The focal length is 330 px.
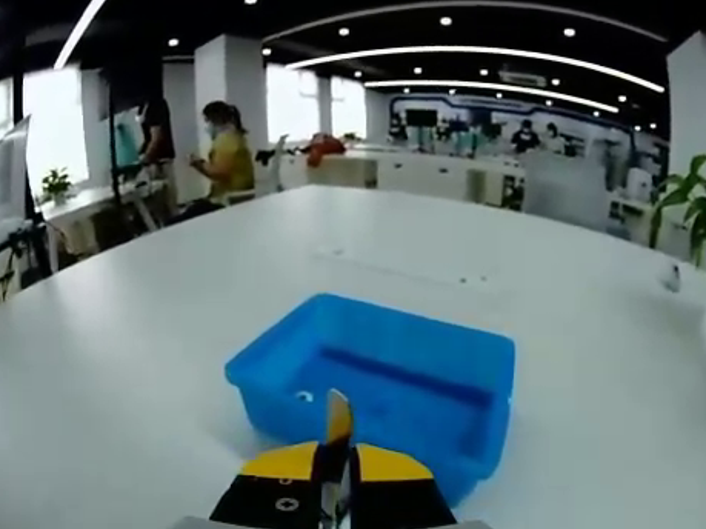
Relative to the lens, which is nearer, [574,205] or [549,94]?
[574,205]

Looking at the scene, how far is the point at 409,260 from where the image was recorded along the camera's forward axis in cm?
49.5

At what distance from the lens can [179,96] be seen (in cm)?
386.9

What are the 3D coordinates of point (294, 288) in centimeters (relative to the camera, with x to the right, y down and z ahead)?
(-7.3, 3.0, 40.4)

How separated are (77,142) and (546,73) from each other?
274.36 inches

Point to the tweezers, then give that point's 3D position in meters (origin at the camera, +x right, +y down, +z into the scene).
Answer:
(337, 425), at (-0.004, 0.044, 0.082)

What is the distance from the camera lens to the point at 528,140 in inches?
176.31

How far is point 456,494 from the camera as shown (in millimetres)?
138

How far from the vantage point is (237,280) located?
42.5 cm

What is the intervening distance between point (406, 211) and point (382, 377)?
59.7cm

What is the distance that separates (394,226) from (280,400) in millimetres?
533

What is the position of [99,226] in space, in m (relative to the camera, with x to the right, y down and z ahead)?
(-1.995, -0.340, 2.010)

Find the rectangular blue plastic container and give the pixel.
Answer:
(377, 371)

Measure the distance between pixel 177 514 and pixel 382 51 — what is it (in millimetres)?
5401

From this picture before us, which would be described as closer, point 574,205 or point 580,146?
point 574,205

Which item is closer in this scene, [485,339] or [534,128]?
[485,339]

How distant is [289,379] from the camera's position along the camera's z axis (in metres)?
0.24

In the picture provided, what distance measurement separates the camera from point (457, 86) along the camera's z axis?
485.6cm

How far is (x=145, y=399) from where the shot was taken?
0.699 ft
